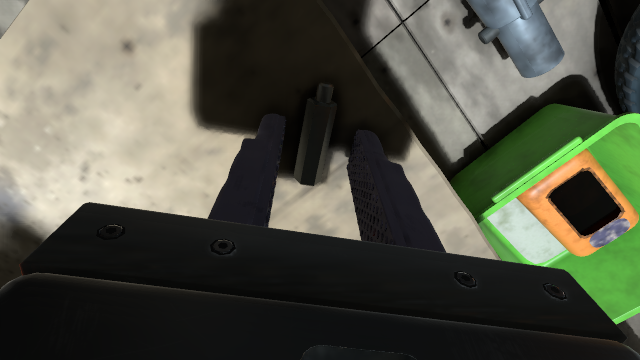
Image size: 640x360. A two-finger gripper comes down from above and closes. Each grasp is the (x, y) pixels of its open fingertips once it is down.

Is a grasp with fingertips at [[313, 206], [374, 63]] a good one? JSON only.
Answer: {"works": false, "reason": "slips"}

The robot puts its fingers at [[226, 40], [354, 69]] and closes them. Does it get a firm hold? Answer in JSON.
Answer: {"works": false, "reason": "misses"}

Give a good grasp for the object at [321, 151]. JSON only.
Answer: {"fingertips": [[281, 125], [350, 138]]}

